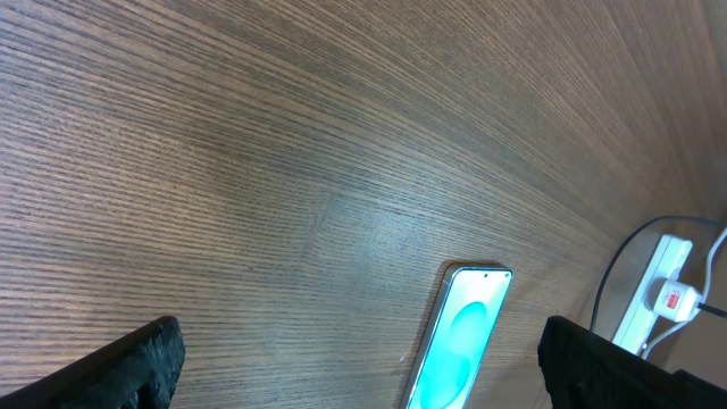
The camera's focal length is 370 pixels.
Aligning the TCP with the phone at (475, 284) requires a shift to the right.
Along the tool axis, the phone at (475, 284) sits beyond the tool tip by 13.3 cm.
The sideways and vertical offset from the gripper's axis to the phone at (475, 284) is 7.7 cm to the right and 8.8 cm down.
